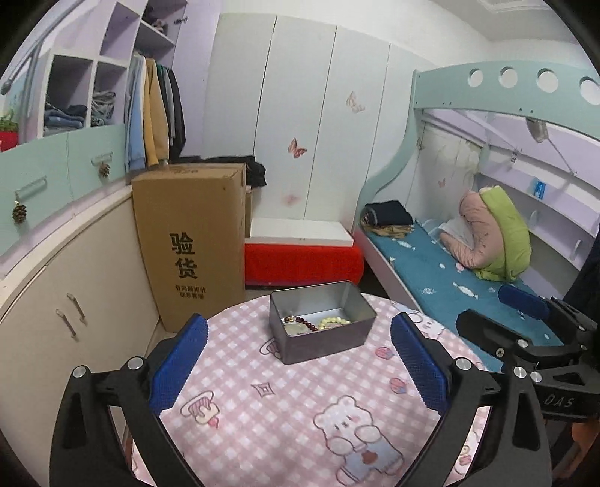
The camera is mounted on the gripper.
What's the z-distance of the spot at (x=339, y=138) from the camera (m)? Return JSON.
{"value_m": 1.416}
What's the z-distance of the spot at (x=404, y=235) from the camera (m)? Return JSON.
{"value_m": 1.531}
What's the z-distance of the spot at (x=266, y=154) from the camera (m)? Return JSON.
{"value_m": 1.412}
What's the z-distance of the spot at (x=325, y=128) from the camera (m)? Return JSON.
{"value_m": 1.371}
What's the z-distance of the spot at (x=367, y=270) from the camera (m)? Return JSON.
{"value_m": 1.761}
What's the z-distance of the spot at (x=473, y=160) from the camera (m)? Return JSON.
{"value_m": 1.553}
